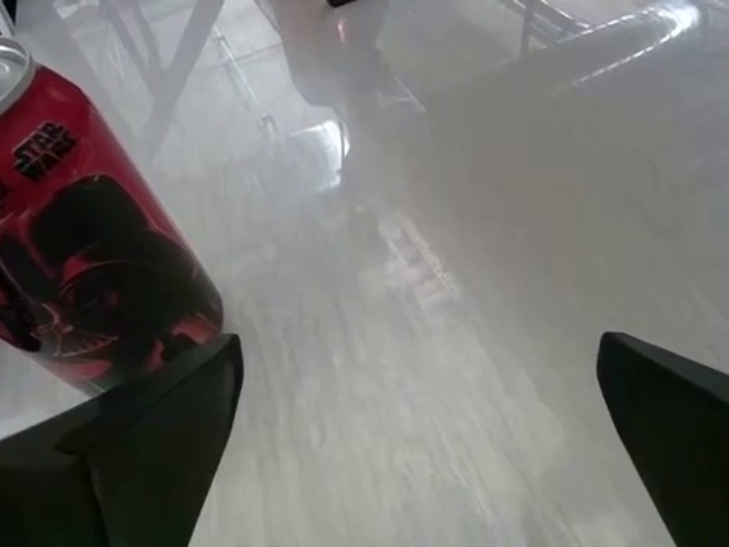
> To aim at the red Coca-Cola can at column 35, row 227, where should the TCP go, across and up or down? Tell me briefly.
Roughly 3.8 inches left and 1.0 inches up.
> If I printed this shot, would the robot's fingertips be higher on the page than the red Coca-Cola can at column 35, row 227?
No.
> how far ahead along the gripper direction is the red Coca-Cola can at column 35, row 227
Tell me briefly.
Close to 0.8 inches.
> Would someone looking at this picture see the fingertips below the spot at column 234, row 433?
No.
